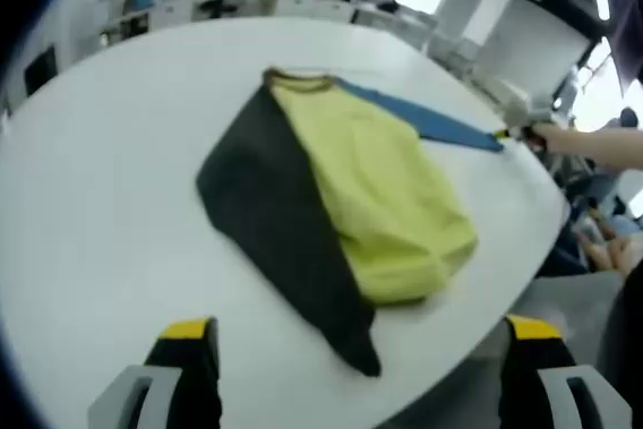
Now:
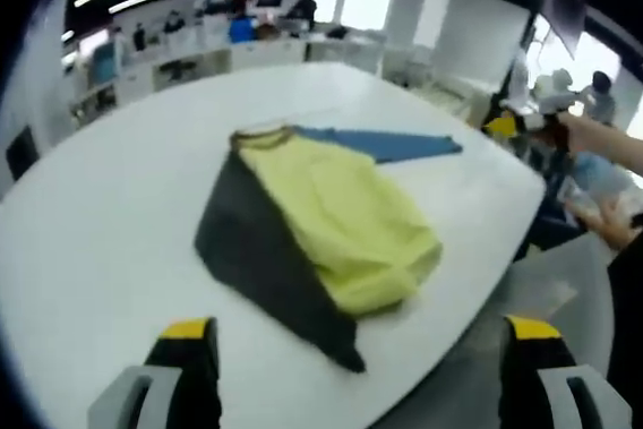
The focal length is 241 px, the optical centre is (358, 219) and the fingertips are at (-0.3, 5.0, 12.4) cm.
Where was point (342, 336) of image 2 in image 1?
[357, 324]
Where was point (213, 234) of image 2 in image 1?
[226, 170]
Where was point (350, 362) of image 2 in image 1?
[361, 356]
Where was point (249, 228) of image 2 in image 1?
[271, 172]
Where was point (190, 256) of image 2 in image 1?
[192, 193]
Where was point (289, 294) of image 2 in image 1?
[302, 262]
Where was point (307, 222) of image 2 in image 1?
[339, 181]
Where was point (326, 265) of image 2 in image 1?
[353, 235]
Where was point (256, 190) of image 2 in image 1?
[285, 132]
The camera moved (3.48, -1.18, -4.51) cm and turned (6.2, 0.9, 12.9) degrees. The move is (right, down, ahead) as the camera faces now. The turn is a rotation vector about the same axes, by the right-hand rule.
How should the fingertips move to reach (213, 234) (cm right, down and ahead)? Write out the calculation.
Same point in image 1: (226, 170)
Lens distortion: too large to triangulate
Estimated depth ≈ 27.3 cm
Right of the camera ≈ -18.8 cm
Down from the camera ≈ 1.9 cm
From the fingertips = (right, down, depth) - fingertips = (-18.8, 1.9, 27.3) - (-0.3, 5.0, 12.4) = (-18.5, -3.1, 14.9) cm
Between the fingers? no
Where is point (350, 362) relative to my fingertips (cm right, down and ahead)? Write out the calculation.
Same point in image 1: (361, 356)
Lens distortion: too large to triangulate
Estimated depth ≈ 19.6 cm
Right of the camera ≈ -0.8 cm
Down from the camera ≈ 13.3 cm
From the fingertips = (right, down, depth) - fingertips = (-0.8, 13.3, 19.6) - (-0.3, 5.0, 12.4) = (-0.5, 8.3, 7.2) cm
Between the fingers? no
